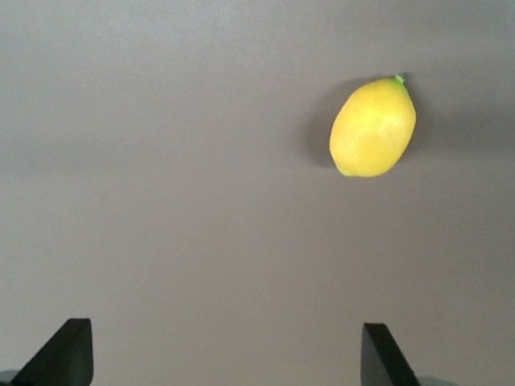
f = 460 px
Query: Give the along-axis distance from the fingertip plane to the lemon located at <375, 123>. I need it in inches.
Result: 8.2
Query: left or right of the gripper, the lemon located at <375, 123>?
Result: right
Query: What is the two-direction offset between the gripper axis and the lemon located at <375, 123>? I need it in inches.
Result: right: 4.1; up: 3.3
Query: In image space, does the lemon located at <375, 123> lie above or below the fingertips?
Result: above
